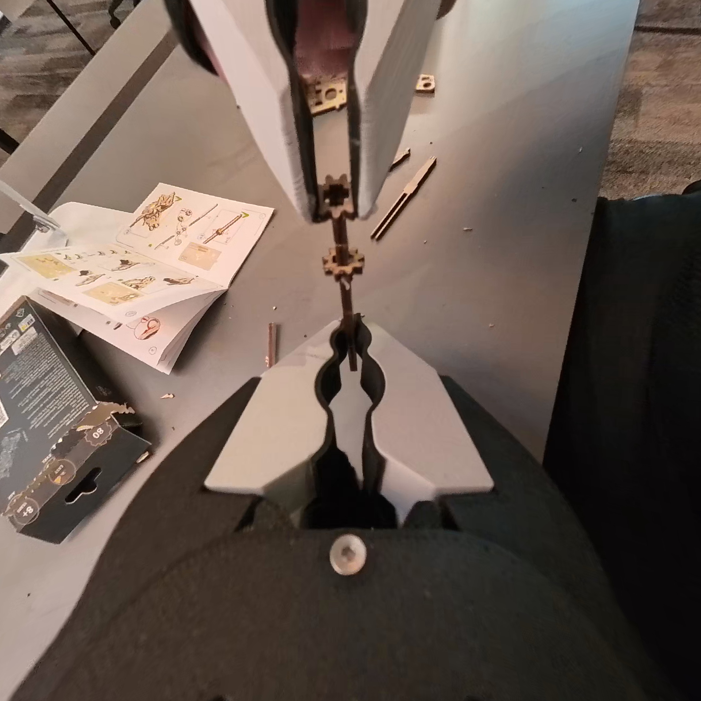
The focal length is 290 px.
### Say the depth of the thin dark wooden axle at column 346, row 299. (Unit: centimeters)
11.3 cm.

### Between the small wooden gear at column 343, row 261 and the grey table at column 512, row 265, which is nearer the lens?
The small wooden gear.

### Range to the open instruction booklet at column 152, row 265? (Unit: centimeters)
27.3 cm.

### Find the distance between the black box at column 57, row 436 and the camera. (Unit: centimeters)
21.3 cm.

### Please tell me the depth of the point at column 612, row 213 as seen from the camera. (Unit: centimeters)
20.9 cm.

### Find the depth of the point at column 127, row 240. (Unit: centimeters)
30.3 cm.

### the camera and the point at column 291, row 213 more than 20 cm apart?
Yes.

### What's the camera depth reading for the point at column 643, row 217? (Unit: centimeters)
20.3 cm.

